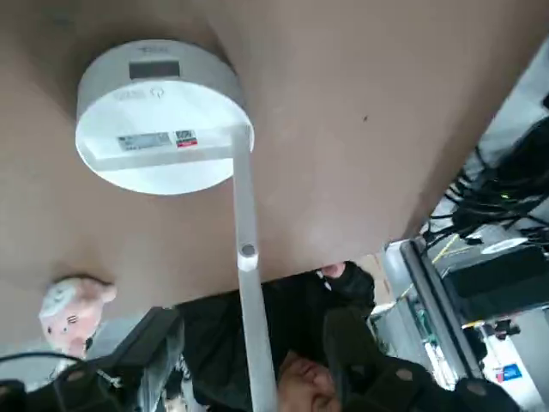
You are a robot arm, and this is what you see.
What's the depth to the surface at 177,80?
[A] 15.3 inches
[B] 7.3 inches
[B] 7.3 inches
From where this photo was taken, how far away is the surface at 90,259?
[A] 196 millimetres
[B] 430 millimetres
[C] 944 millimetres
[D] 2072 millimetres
[B] 430 millimetres
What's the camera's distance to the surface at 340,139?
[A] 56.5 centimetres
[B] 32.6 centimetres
[B] 32.6 centimetres
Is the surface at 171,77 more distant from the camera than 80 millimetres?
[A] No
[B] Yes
[B] Yes
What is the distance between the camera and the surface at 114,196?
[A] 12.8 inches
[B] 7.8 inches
[A] 12.8 inches
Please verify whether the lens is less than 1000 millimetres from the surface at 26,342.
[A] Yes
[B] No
[A] Yes
